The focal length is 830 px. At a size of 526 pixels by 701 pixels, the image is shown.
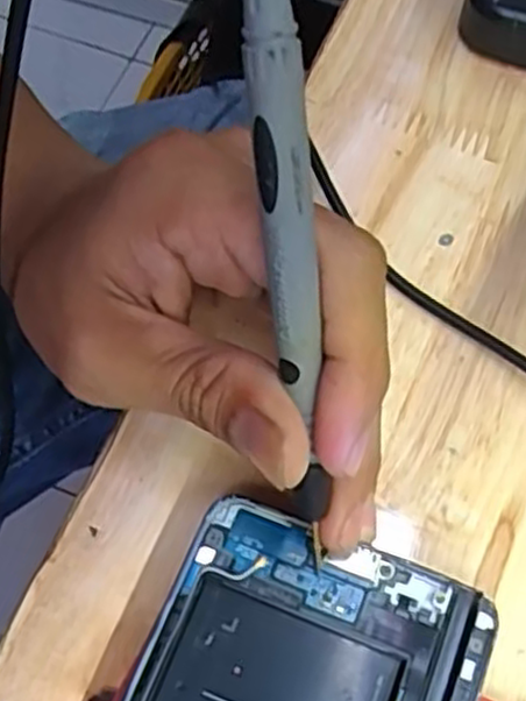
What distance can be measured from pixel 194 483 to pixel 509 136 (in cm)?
15.5

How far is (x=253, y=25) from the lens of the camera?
135mm

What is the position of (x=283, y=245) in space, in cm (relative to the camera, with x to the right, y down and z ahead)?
(0.4, -2.0, 15.5)

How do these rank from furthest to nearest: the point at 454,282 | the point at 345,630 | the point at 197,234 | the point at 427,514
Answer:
the point at 454,282, the point at 427,514, the point at 345,630, the point at 197,234

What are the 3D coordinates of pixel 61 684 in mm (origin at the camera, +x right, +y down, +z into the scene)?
(-51, 84, 211)

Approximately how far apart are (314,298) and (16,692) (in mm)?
129

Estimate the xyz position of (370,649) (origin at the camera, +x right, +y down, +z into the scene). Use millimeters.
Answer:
(26, 73, 201)

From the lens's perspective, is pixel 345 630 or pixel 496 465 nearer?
pixel 345 630

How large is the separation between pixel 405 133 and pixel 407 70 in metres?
0.028

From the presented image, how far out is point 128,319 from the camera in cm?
19.2

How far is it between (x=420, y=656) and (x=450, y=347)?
0.089m

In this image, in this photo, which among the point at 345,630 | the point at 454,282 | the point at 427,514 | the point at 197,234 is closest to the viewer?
the point at 197,234

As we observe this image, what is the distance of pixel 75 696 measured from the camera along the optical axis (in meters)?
0.210

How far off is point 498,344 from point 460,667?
91 millimetres

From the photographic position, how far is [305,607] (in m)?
0.206

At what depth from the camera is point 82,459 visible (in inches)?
17.71

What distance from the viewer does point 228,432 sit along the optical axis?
0.177 m

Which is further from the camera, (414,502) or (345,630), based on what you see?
(414,502)

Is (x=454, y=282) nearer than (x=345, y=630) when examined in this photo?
No

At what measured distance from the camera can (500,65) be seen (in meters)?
0.286

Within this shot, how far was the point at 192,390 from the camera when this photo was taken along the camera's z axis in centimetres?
18.1

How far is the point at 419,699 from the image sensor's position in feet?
0.637

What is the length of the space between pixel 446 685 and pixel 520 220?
142 mm
